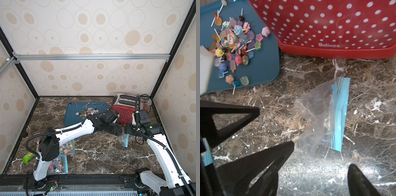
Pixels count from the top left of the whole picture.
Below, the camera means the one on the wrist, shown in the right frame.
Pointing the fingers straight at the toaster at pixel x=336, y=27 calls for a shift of 4 centimetres right and 11 centimetres up.
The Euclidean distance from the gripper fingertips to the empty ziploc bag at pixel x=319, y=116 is 20 centimetres.
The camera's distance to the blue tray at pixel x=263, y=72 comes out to 33 centimetres.
